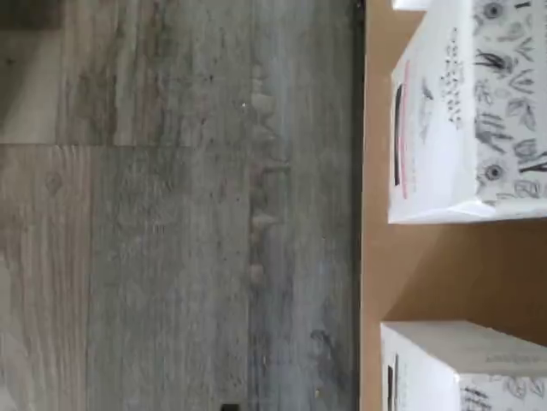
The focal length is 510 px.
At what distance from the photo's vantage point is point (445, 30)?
10.28 inches

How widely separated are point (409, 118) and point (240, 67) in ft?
0.68

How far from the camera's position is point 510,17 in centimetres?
22.6

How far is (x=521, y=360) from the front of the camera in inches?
9.05

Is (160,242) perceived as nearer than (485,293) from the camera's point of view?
No

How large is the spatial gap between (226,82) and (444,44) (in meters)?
0.26

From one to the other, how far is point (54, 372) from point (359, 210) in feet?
1.02

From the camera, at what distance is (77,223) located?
46.9 centimetres

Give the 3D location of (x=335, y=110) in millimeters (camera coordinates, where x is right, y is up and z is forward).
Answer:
(51, 97, 481)

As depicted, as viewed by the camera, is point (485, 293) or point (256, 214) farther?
point (256, 214)

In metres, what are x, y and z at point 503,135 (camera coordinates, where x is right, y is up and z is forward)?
(0.095, 0.034, 0.221)

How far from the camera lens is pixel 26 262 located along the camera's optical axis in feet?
1.53

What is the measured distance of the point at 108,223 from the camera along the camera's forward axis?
0.47 m

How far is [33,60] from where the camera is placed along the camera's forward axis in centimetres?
47.8

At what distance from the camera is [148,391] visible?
461 millimetres

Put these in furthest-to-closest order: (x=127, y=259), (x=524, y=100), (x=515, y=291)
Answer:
1. (x=127, y=259)
2. (x=515, y=291)
3. (x=524, y=100)

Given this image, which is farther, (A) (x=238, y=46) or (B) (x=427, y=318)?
(A) (x=238, y=46)

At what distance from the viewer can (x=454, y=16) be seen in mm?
247

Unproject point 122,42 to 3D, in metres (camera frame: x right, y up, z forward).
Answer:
(-0.147, 0.160, 0.481)

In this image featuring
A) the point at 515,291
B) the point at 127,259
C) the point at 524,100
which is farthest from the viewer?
the point at 127,259

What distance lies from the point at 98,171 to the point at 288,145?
175mm

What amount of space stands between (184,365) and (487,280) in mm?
267

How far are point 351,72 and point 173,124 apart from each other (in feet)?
0.57
